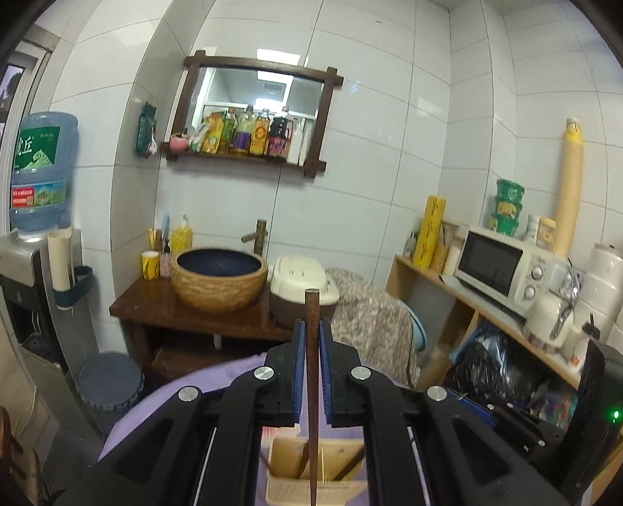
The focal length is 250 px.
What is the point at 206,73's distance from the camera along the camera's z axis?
0.859m

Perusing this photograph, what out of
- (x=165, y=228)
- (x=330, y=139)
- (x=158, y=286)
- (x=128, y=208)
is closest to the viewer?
(x=128, y=208)

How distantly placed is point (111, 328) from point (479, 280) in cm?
149.9

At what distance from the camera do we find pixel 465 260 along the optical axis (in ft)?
3.012

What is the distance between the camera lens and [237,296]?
772mm

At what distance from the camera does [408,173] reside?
1.199m

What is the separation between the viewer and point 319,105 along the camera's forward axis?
0.993m

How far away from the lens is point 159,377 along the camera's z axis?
2.454 ft

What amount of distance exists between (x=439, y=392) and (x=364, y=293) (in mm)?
877

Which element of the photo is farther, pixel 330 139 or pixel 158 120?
pixel 330 139

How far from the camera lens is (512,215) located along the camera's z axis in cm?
75.1

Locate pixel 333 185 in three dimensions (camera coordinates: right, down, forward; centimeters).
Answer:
(10.5, -32.6, 114.3)

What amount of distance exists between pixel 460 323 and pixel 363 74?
134.4 centimetres

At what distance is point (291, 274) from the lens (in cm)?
76.0

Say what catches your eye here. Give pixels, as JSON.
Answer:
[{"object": "upright chopstick", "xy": [312, 395]}]

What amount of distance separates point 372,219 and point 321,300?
65.3 cm

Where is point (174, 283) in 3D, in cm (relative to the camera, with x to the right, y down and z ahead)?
(-47.5, 10.1, 75.0)

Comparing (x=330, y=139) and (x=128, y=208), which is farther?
(x=330, y=139)
